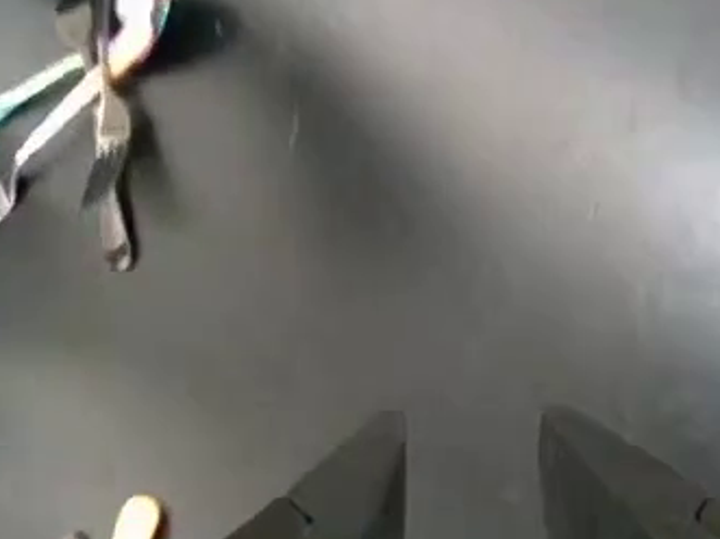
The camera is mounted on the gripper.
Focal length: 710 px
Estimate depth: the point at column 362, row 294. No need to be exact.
Its depth is about 29cm.

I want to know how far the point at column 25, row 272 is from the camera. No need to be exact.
It's roughly 39cm from the lens.

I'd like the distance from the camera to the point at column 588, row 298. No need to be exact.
It's roughly 24cm from the lens.

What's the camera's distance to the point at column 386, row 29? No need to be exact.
It's about 30cm away.

